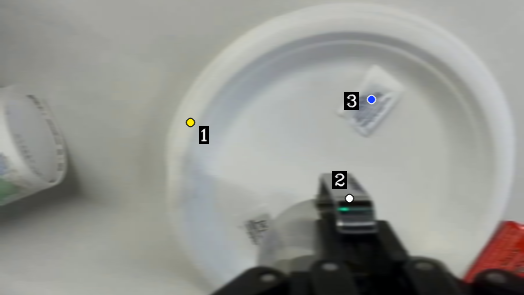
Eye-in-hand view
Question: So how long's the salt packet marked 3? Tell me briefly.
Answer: around 0.04 metres

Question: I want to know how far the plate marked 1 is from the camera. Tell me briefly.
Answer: 0.26 metres from the camera.

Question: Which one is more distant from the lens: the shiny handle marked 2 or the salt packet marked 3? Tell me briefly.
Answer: The salt packet, I'd say.

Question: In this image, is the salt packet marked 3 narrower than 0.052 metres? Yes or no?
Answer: yes

